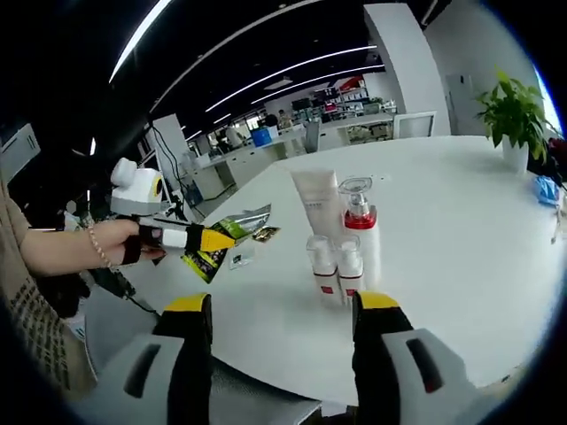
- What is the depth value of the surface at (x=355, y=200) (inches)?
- Roughly 7.7 in from the viewpoint.
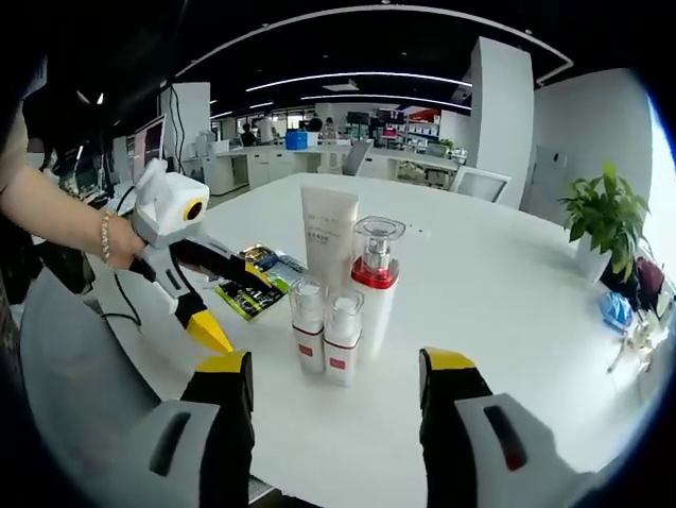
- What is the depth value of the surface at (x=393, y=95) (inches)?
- Roughly 178.9 in from the viewpoint.
